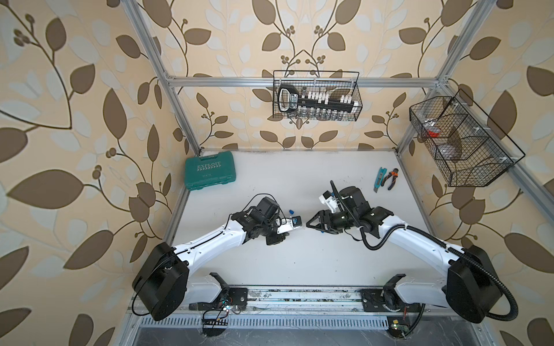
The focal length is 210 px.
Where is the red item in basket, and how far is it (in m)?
(432, 131), 0.821 m
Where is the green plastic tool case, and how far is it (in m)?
(203, 170), 1.074 m
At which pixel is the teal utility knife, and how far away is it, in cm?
(379, 178), 109.3 cm
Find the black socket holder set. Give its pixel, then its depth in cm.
(289, 97), 85.1 cm
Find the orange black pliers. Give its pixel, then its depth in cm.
(394, 174), 109.9 cm
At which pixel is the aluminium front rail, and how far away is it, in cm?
(266, 300), 76.6 cm
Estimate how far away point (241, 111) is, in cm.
106.8
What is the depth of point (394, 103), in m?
1.03
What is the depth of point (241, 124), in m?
1.12
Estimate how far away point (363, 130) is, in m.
1.17
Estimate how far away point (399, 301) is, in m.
0.64
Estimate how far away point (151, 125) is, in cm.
86.6
